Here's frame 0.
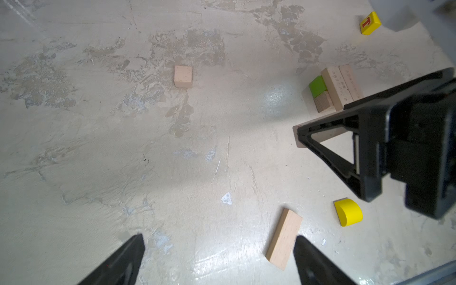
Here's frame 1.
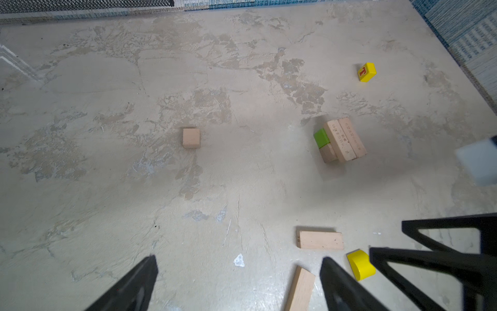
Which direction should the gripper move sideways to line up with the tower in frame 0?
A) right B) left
A
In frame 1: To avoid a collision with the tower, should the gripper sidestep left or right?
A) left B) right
A
